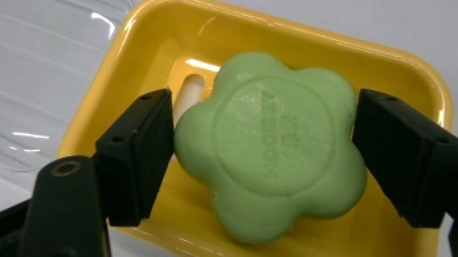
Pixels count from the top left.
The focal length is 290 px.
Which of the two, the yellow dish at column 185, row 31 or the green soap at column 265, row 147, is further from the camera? The yellow dish.
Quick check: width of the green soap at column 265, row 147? 0.056 m.
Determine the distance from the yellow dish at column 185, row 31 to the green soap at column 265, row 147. 0.070 m.
